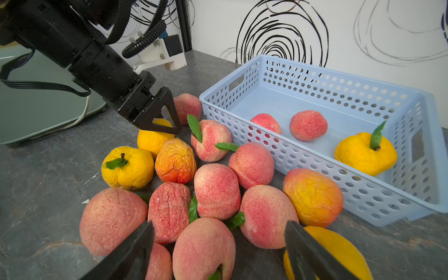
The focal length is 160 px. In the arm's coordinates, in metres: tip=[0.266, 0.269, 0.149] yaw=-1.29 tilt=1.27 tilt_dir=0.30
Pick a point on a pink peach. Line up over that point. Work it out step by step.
Pink peach: at (203, 246)
Where the gripper would land: (225, 261)
Error right in the image: about -0.020 m
Error up in the image: about 0.009 m
Image right, in the arm's axes = (cos(yaw), sin(yaw)) = (cos(-1.29), sin(-1.29)) = (0.277, -0.961)
Image up, in the arm's axes = (-sin(yaw), cos(yaw)) = (0.961, 0.277)
Move = error right * image right + error up * image up = -0.020 * (0.277, -0.961) + 0.009 * (0.961, 0.277) = (0.003, 0.022) m
Target = tip + move = (0.266, 0.269) + (0.003, 0.022) = (0.269, 0.291) m
Distance to move = sqrt(0.003^2 + 0.022^2) = 0.022 m
Lined up before the move (within 0.02 m)? 0.022 >= 0.02, so no
